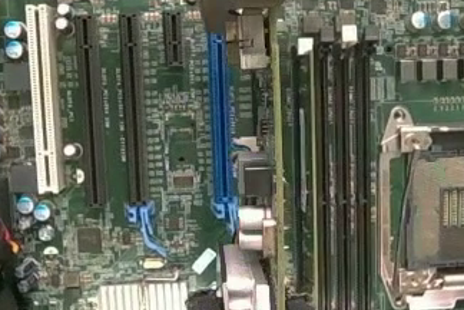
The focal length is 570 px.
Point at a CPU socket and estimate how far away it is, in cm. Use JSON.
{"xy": [453, 180], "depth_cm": 27.8}
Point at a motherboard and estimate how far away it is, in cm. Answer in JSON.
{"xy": [456, 25], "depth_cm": 27.1}
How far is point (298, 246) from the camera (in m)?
0.28
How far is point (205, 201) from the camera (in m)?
0.28
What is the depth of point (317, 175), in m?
0.27
